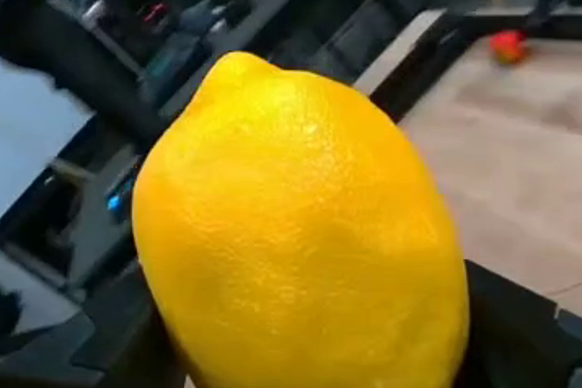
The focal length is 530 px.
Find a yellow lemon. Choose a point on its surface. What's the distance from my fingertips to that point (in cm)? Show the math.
Where the fingertips would meet: pixel (314, 268), depth ≈ 10.9 cm
Yellow lemon: pixel (295, 260), depth ≈ 7.0 cm
Forward = object depth - fingertip depth = 7.0 - 10.9 = -3.9 cm
Right of the fingertips ≈ -0.6 cm
Down from the fingertips ≈ -0.8 cm
Distance = sqrt(forward^2 + right^2 + down^2) = sqrt((-3.9)^2 + (-0.6)^2 + (-0.8)^2) = 4.0 cm
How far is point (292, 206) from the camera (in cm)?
7.1
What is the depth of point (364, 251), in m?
0.07
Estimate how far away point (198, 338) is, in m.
0.07
